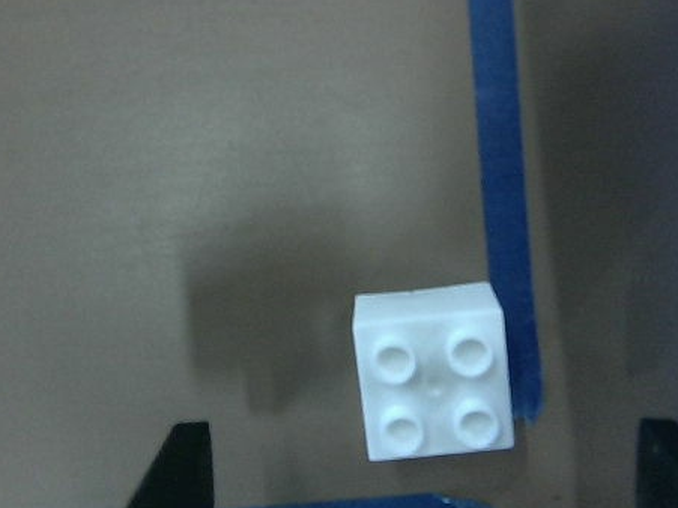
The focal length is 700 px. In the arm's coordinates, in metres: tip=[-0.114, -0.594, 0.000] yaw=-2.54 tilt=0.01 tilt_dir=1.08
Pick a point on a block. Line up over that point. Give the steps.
Block: pixel (433, 371)
Going straight down, the gripper lands at: (427, 428)
Gap right in the image ≈ 0.001 m
Gap up in the image ≈ 0.017 m
Image right, in the arm's axes = (cos(yaw), sin(yaw)) = (cos(-2.54), sin(-2.54)) = (-0.824, -0.566)
Image up, in the arm's axes = (-sin(yaw), cos(yaw)) = (0.566, -0.824)
Move = gap right · image right + gap up · image up = 0.001 · (-0.824, -0.566) + 0.017 · (0.566, -0.824) = (0.009, -0.015) m
Target = tip + move = (-0.114, -0.594) + (0.009, -0.015) = (-0.105, -0.609) m
Length of the move = √(0.009² + (-0.015)²) = 0.017 m
Already lined up (within 0.02 m)? 0.017 < 0.02, so yes
